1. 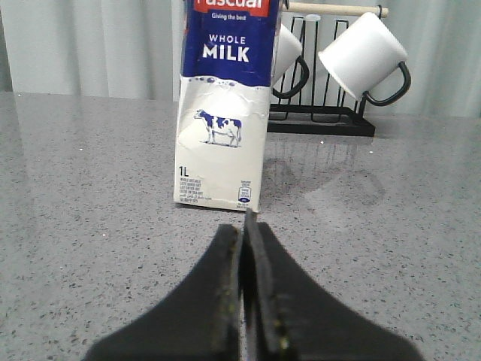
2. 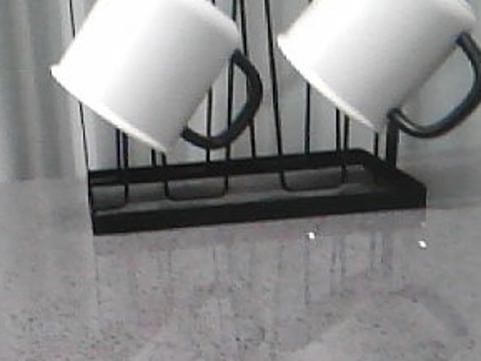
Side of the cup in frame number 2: left.
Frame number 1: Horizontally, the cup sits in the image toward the right.
